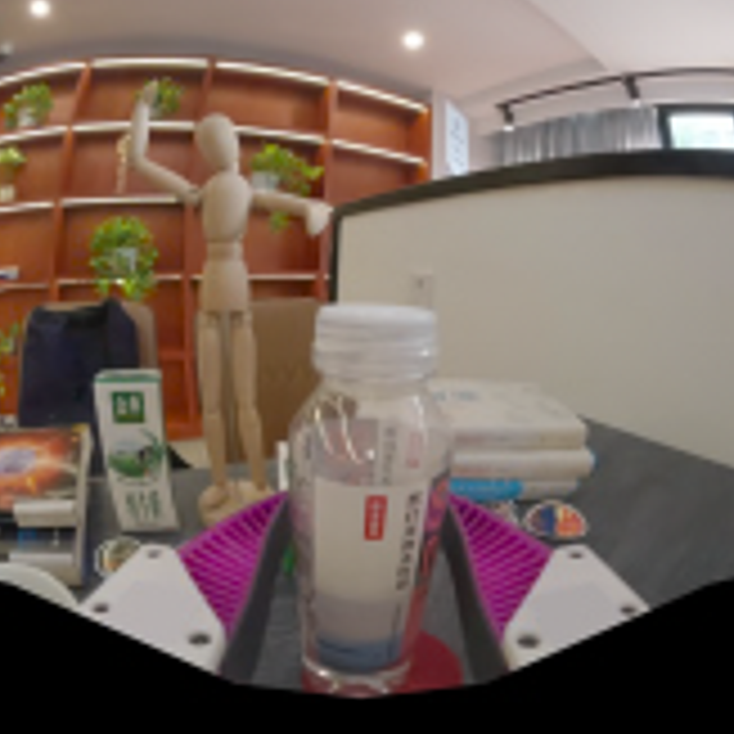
[request] So which is further, the wooden mannequin at (218,254) or the white partition at (632,290)? Reply in plain English.
[reply] Given the wooden mannequin at (218,254) and the white partition at (632,290), the farther one from the lens is the white partition.
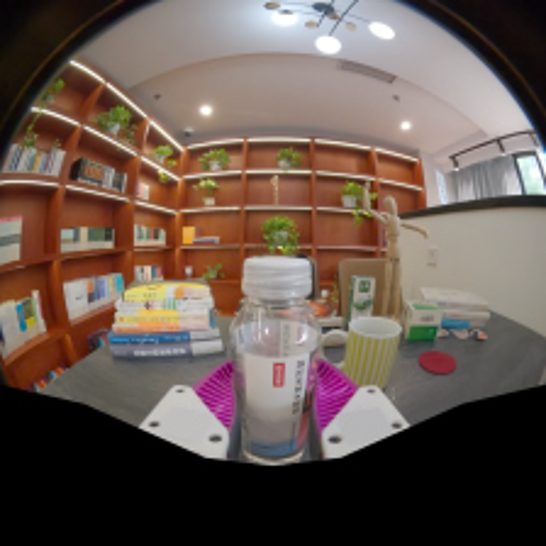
[request] So which is further, the point at (439,318) or the point at (266,220)? Reply in plain English.
[reply] Given the point at (439,318) and the point at (266,220), the farther one from the lens is the point at (266,220).
